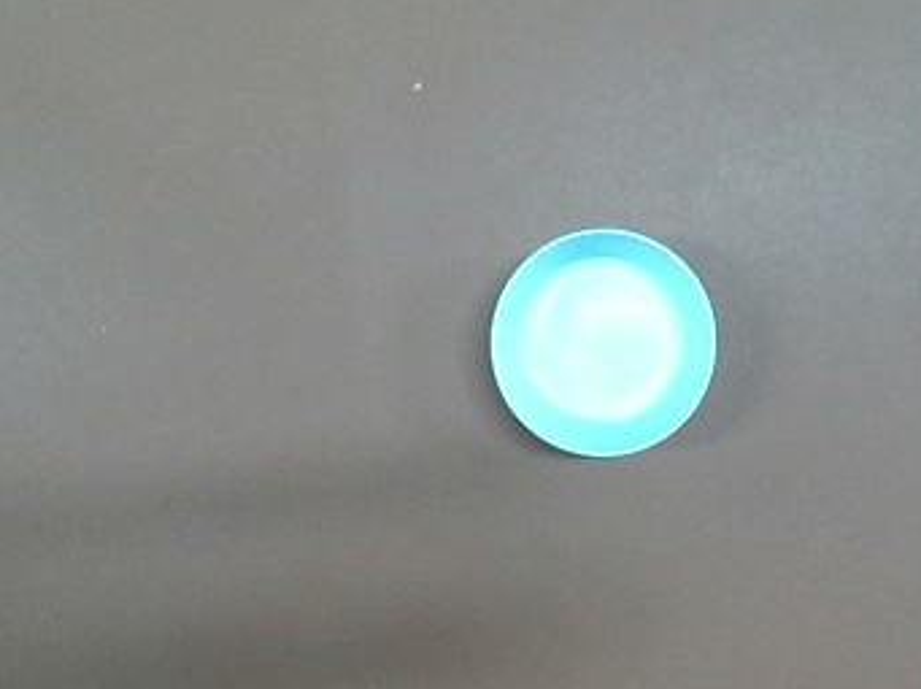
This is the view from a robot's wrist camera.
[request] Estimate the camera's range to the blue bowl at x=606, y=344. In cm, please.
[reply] It's 59.0 centimetres away.
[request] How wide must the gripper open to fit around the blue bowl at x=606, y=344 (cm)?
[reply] I'd estimate 12.5 centimetres.
